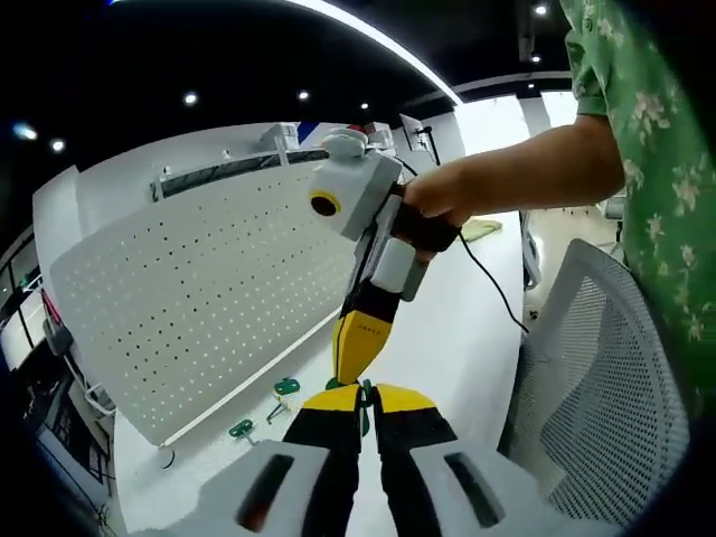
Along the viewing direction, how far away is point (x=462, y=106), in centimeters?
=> 418.5 centimeters
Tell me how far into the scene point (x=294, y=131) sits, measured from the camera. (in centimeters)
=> 265.9 centimeters
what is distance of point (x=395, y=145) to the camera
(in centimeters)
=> 524.5 centimeters
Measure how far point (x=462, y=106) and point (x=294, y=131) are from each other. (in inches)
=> 162.1 inches
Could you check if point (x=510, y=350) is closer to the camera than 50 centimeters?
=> yes
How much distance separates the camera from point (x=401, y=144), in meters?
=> 5.155 meters
